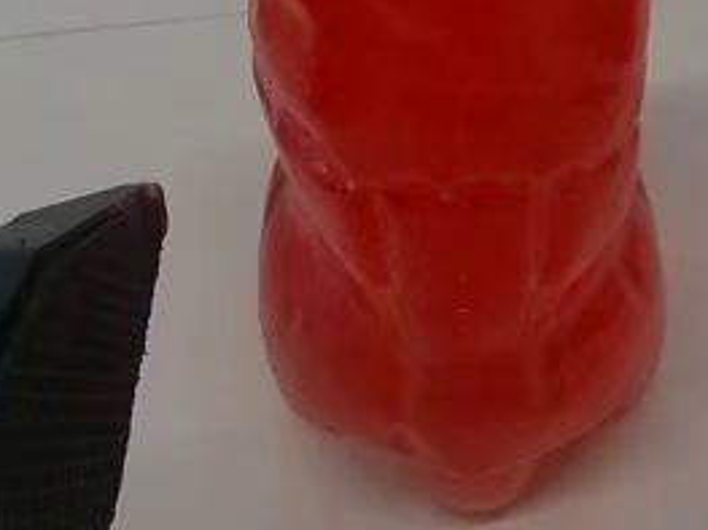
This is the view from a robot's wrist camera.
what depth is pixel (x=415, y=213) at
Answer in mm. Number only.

118

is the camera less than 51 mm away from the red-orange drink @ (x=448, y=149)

No

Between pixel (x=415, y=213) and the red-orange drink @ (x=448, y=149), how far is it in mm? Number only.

9

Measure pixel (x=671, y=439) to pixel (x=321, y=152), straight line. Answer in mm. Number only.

74

